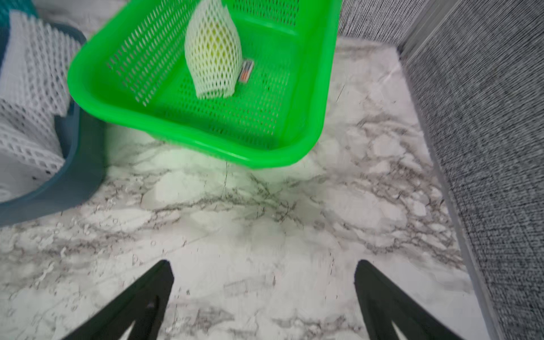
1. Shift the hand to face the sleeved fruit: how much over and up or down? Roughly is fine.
Left: 0.08 meters and up: 0.10 meters
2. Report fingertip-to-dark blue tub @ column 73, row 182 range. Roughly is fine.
About 0.23 meters
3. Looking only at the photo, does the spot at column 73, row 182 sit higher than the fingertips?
Yes
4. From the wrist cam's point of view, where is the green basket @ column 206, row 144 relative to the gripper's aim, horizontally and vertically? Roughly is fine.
Left: 0.06 meters and up: 0.03 meters
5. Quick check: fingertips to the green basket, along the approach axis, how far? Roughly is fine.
About 0.10 meters
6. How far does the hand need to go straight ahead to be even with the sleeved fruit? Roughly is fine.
About 0.24 meters
